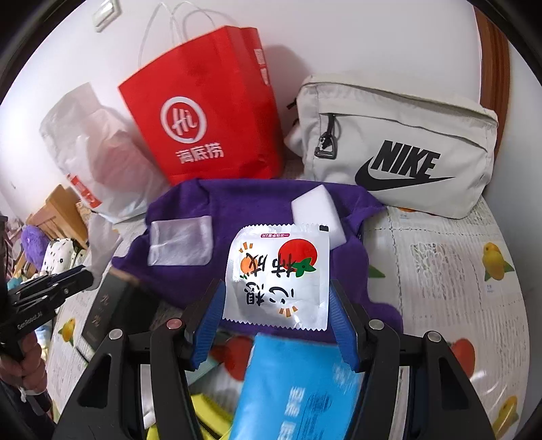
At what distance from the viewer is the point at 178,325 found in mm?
69

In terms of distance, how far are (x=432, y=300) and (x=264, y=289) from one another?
20.0cm

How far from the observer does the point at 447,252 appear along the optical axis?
20.8 centimetres

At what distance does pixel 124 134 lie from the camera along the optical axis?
34.4 centimetres

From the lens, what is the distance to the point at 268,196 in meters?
0.323

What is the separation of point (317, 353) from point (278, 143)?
13.09 inches

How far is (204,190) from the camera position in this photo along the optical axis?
14.16 inches

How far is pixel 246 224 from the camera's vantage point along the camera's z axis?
1.006 feet

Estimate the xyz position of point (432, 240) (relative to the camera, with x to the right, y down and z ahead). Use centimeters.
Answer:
(21.2, 1.5, 22.5)

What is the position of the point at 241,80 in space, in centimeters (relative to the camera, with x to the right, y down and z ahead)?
(-4.4, -19.2, 21.4)

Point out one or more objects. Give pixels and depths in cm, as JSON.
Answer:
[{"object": "beige Nike pouch", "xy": [400, 146], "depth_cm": 21.2}, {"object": "flat white snack packet", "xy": [278, 274], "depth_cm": 11.5}]

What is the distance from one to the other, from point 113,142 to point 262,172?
318 mm

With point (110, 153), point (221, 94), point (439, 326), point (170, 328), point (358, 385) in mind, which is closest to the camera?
point (170, 328)

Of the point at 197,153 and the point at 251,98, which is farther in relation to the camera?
the point at 197,153

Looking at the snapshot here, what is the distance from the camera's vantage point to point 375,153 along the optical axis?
231mm

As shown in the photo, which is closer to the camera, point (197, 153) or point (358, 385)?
point (358, 385)

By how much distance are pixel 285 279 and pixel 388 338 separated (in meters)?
0.064

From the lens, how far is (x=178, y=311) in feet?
0.779
